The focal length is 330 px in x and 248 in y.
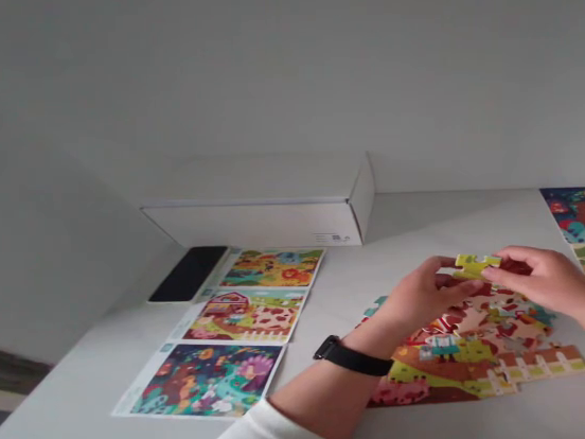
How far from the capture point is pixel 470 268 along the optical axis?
13.84 inches

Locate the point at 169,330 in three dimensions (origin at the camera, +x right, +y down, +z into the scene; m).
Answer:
(-0.177, 0.223, 0.568)

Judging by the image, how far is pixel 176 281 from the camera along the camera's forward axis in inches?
25.84

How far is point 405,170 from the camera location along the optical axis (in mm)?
741

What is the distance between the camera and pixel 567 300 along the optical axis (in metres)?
0.262

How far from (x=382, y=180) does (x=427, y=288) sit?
48.0cm

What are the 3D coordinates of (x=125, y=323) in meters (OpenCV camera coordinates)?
(-0.247, 0.218, 0.615)

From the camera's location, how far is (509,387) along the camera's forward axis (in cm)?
29.5

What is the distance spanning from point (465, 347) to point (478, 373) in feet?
0.155

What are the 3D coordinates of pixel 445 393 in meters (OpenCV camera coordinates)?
(0.166, 0.265, 0.319)

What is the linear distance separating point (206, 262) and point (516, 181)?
26.13 inches

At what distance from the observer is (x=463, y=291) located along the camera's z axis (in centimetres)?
33.8

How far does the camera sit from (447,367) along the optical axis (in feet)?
1.136

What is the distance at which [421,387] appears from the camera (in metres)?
0.338

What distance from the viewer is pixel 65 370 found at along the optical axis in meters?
0.570
